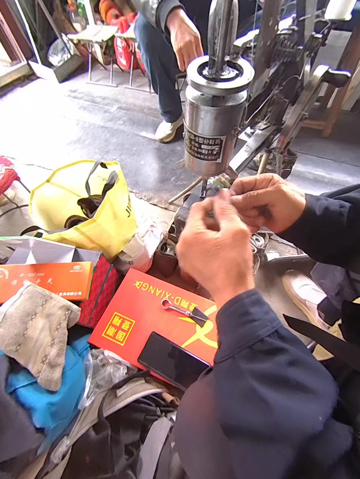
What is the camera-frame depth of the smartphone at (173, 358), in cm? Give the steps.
Opposite edges: (144, 346), (197, 378)
Actual size across the view ~ 15.0 cm
Size in the image = sqrt((197 - 144)**2 + (378 - 346)**2) = 62 px
Focal length ~ 190 px
Depth = focal length * actual size / size in the image = 190 * 15.0 / 62 = 46.0 cm
